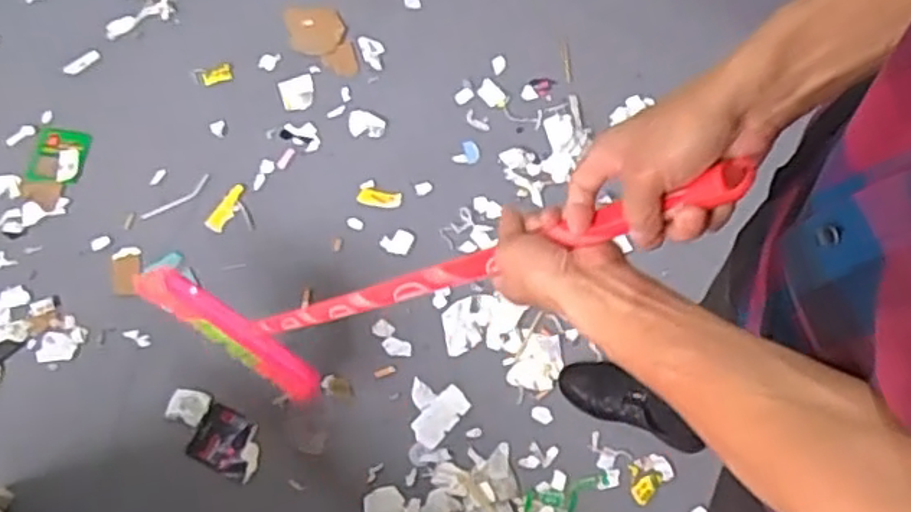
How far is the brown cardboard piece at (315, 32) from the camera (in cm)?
169.8
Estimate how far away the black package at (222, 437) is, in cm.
138.2
